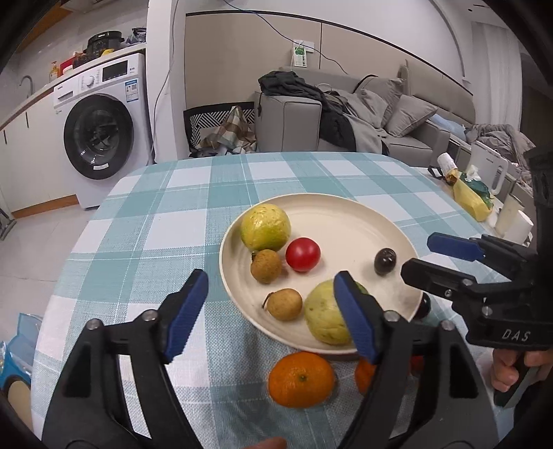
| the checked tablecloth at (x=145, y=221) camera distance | 9.9 inches. |
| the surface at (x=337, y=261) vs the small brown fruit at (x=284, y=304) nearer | The small brown fruit at (x=284, y=304). |
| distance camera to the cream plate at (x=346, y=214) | 10.1 inches. |
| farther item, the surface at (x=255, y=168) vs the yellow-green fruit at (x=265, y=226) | The surface at (x=255, y=168). |
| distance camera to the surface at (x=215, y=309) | 6.4 inches. |
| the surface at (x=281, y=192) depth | 12.7 inches. |
